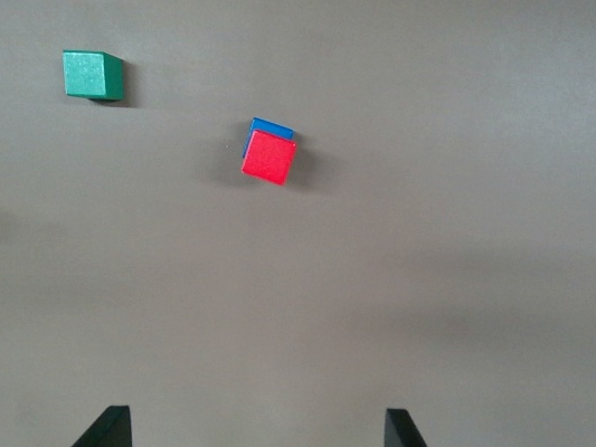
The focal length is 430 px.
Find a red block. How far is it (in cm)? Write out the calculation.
Location: (270, 153)
Endpoints: (261, 178), (276, 135)
Apparent size = sqrt((276 - 261)^2 + (178 - 135)^2) = 46 px
True size: about 4.8 cm
Distance = focal length * true size / apparent size = 430 * 4.8 / 46 = 44.9 cm
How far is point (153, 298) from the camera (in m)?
0.628
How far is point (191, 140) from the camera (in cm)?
56.3
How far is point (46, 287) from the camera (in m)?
0.629
